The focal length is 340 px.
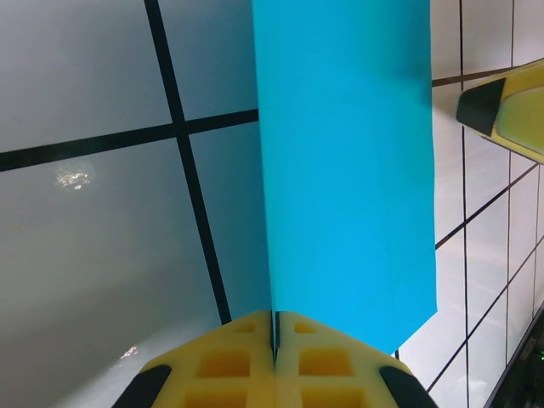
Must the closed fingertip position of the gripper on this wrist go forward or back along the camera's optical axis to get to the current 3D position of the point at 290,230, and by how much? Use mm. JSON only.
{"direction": "forward", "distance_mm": 35}

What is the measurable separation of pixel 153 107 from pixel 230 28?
37 mm

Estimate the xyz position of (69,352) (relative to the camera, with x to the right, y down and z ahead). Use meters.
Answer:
(-0.051, 0.037, 0.085)

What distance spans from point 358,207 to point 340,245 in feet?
0.066

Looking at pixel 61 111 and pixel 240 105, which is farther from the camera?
pixel 240 105

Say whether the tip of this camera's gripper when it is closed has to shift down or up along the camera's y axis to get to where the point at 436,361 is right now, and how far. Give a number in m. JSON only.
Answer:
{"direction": "down", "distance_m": 0.076}

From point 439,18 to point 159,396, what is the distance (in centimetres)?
22.4

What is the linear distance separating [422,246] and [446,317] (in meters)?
0.075

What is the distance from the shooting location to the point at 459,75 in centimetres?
21.3

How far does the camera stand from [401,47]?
165 millimetres

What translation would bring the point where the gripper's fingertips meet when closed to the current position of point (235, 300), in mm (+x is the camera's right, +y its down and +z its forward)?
(-14, -1, 23)

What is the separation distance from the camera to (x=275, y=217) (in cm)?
12.3

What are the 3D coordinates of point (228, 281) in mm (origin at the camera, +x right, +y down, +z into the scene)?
(-14, 26, 114)

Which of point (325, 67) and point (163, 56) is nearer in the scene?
point (163, 56)

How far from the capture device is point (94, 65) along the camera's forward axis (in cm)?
8.2

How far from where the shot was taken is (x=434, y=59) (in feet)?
0.625

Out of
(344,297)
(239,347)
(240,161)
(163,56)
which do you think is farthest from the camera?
(344,297)

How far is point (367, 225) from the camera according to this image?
0.161 meters

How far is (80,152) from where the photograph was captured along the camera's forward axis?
82 mm

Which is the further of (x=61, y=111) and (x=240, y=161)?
(x=240, y=161)

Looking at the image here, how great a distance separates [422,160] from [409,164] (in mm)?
16

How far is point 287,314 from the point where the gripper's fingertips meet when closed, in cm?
0.9

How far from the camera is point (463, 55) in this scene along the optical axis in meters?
0.214

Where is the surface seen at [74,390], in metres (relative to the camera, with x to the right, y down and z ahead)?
(-0.051, 0.048, 0.086)

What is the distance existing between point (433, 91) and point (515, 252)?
237 mm

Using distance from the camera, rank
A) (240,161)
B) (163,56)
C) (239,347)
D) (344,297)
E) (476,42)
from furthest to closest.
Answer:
1. (476,42)
2. (344,297)
3. (240,161)
4. (163,56)
5. (239,347)

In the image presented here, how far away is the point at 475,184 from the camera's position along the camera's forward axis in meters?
0.248
